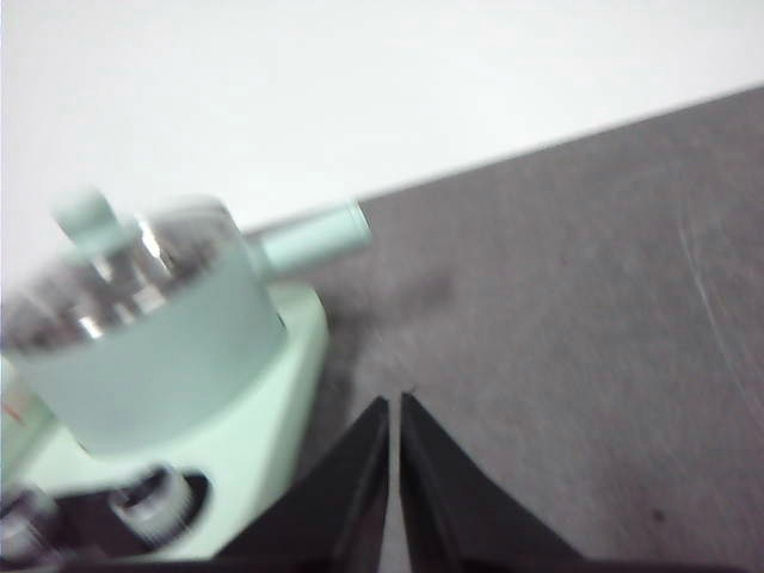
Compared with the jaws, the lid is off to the left.
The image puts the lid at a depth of 33.6 cm.
